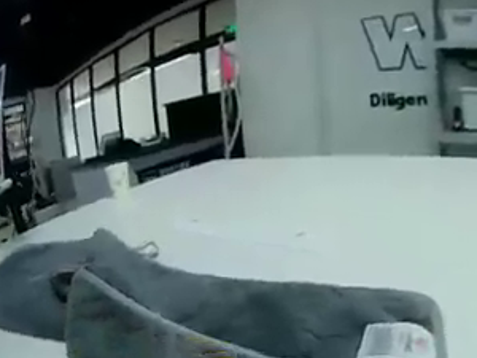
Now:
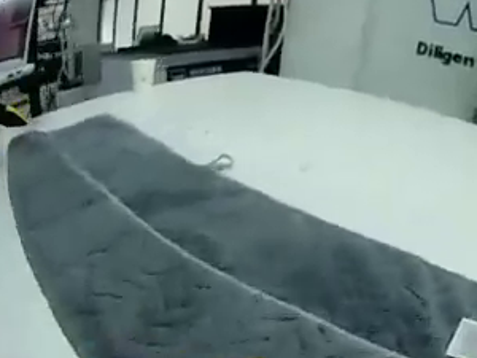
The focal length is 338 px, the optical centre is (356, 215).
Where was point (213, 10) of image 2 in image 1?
[168, 107]
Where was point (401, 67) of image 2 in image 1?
[360, 124]
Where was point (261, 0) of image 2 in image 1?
[212, 88]
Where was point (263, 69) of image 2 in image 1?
[228, 155]
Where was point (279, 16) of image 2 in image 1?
[232, 101]
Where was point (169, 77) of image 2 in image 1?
[140, 179]
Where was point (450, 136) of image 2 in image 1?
[423, 173]
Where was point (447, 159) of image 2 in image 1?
[426, 194]
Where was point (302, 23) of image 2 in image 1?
[256, 102]
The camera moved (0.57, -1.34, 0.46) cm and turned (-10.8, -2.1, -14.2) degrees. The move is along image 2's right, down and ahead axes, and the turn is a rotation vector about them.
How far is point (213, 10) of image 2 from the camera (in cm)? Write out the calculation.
In image 1: (168, 107)
Lens distortion: too large to triangulate
Estimated depth ≈ 317.0 cm
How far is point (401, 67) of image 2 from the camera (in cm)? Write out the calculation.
In image 1: (360, 124)
Lens distortion: too large to triangulate
Estimated depth ≈ 243.7 cm
